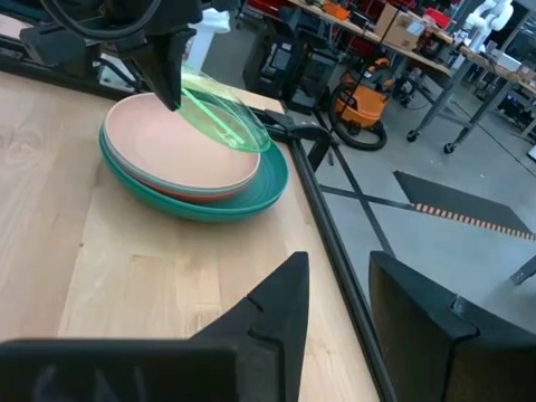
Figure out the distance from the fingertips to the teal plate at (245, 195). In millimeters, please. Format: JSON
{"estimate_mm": 381}
